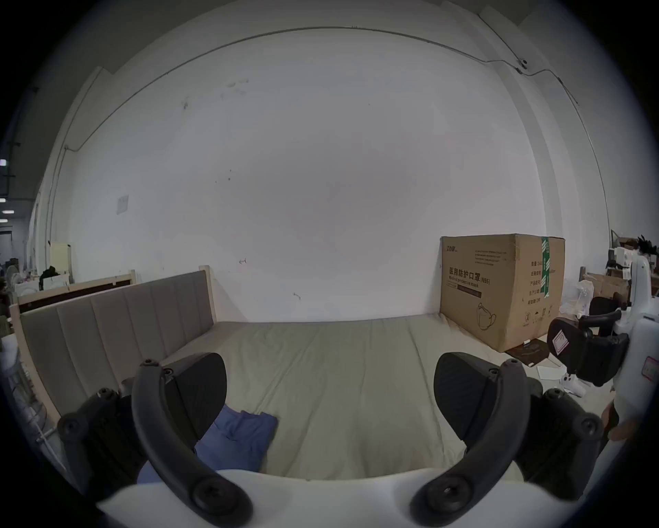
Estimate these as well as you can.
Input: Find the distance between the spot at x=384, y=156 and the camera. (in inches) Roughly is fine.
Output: Its depth is about 42 inches.
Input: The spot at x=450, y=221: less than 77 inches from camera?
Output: Yes
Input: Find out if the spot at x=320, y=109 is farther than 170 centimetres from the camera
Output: No
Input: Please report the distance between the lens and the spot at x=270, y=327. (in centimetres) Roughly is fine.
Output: It's roughly 107 centimetres from the lens.
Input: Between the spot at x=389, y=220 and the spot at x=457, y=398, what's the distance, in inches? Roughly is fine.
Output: About 45 inches, straight-line.
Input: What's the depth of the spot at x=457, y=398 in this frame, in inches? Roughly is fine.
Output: Somewhere near 2 inches.
